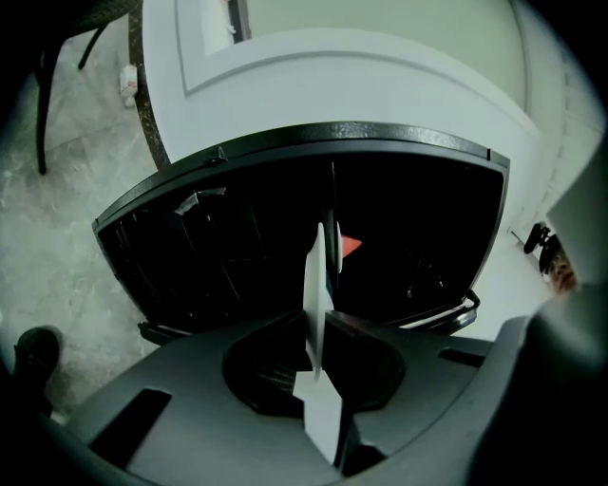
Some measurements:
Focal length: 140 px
1. Say the depth of the spot at <319, 340>.
Approximately 8.6 centimetres.
2. Depth reading at the spot at <368, 141>?
It's 12.7 centimetres away.
3. Less than 8 centimetres between the lens and the spot at <391, 139>?
Nope
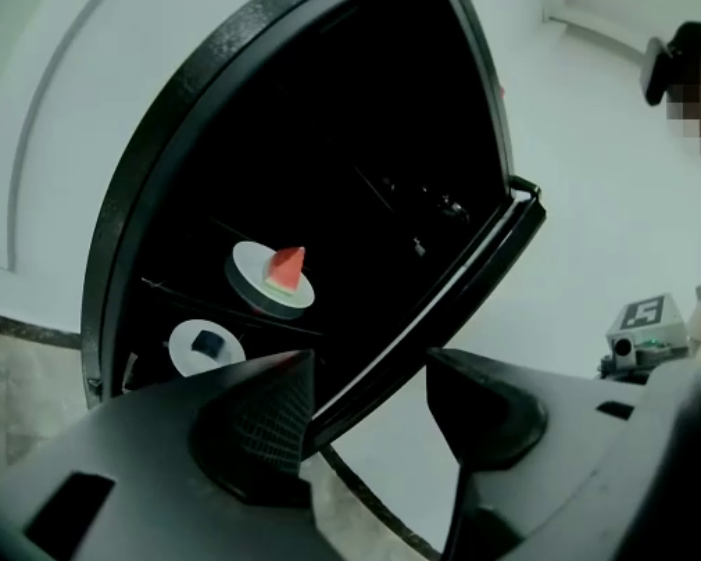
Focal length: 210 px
4. Say the depth of the fridge door at pixel <451, 295>.
Approximately 31.2 centimetres.
5. Depth reading at the spot at <193, 102>?
It's 7.2 centimetres away.
6. Less than 8 centimetres between the lens and the spot at <497, 390>?
Yep
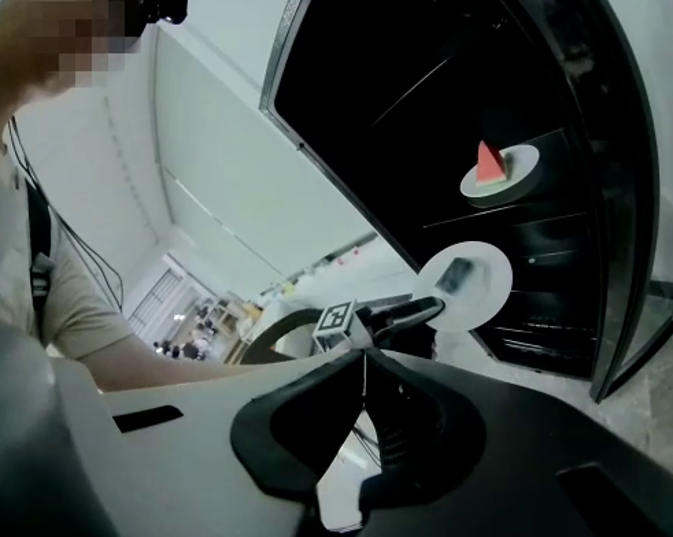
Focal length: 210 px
7. Say the depth of the held plate at pixel <465, 282>.
Approximately 26.4 centimetres.
8. Depth reading at the spot at <251, 245>?
It's 221.2 centimetres away.
9. Less than 850 centimetres between the lens and the spot at <199, 317>?
Yep
